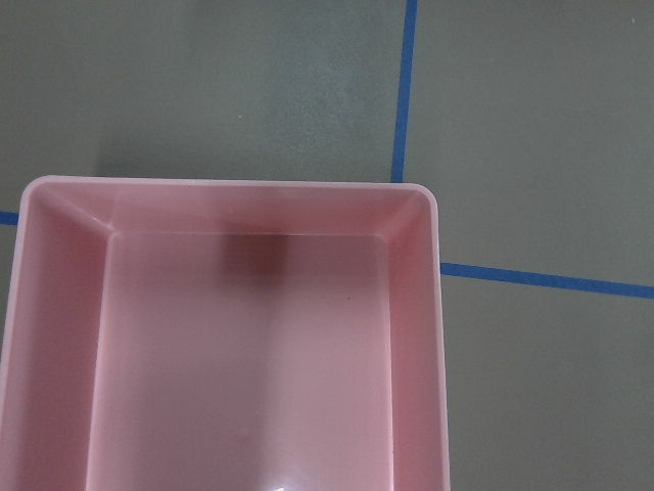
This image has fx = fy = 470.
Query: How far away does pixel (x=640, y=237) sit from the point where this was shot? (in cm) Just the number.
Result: 40.5
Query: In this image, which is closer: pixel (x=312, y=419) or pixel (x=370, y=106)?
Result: pixel (x=312, y=419)
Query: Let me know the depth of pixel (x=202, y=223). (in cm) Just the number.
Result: 35.6
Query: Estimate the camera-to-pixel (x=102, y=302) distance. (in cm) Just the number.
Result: 36.2
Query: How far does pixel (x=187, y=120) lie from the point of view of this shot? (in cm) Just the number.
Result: 39.7
